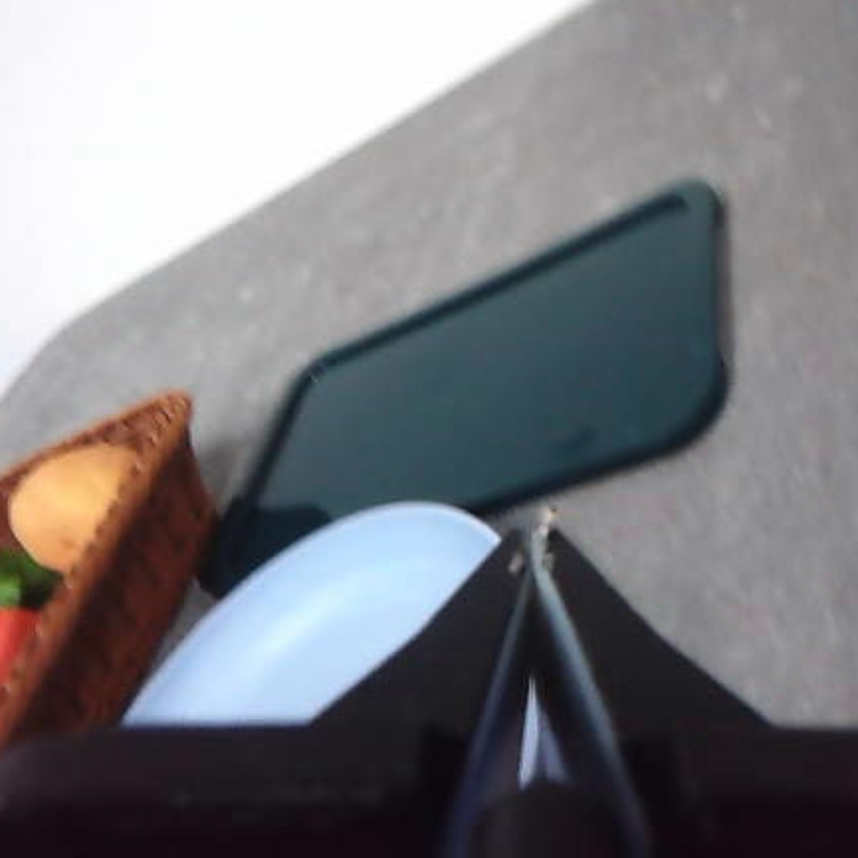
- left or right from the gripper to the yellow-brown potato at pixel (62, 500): left
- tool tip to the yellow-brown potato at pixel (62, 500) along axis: 27 centimeters
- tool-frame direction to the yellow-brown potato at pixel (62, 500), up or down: down
